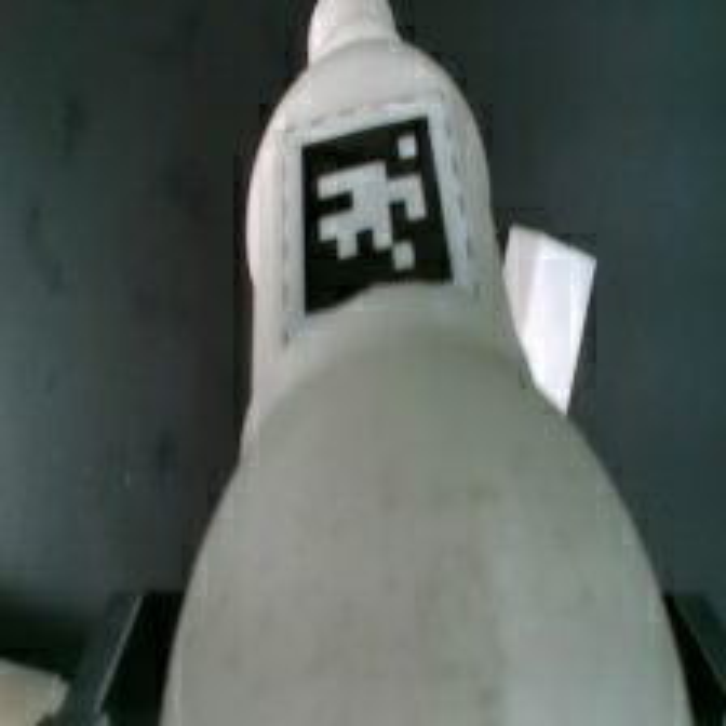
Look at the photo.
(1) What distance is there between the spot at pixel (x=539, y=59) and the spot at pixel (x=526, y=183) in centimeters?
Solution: 2.7
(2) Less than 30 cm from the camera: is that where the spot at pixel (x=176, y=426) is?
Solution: Yes.
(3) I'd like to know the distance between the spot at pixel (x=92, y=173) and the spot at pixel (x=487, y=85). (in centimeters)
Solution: 15.1
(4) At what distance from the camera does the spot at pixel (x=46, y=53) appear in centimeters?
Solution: 18.7
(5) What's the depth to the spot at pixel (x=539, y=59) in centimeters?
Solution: 19.9
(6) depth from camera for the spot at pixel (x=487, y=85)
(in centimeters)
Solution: 19.9
